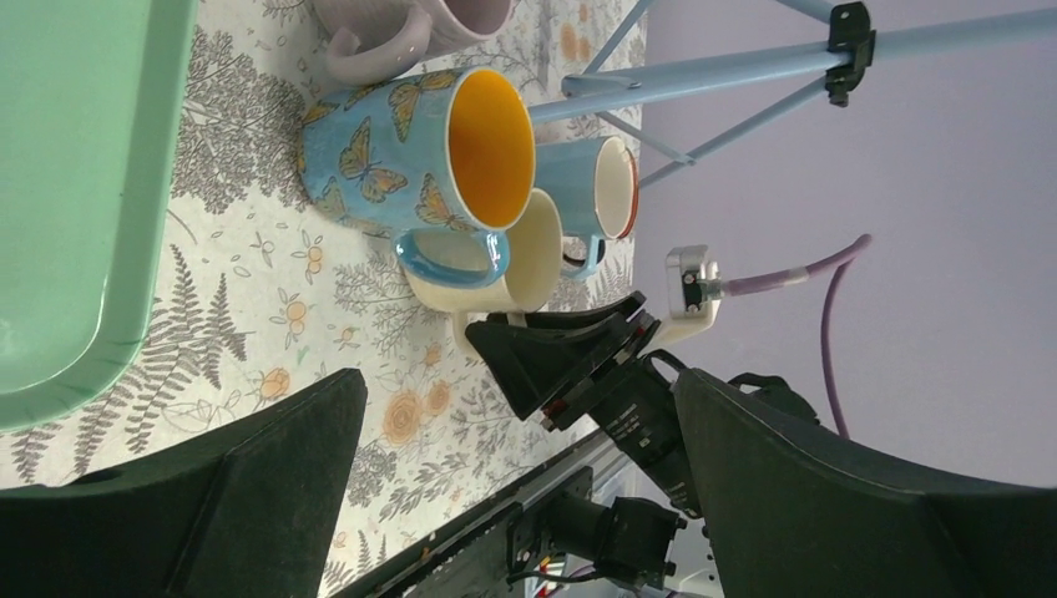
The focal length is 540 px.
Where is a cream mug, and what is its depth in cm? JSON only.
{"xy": [537, 252], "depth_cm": 42.0}
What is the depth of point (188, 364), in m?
0.27
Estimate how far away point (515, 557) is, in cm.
55.9
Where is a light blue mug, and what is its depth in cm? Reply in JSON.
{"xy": [416, 161], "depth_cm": 26.0}
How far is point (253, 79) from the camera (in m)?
0.28
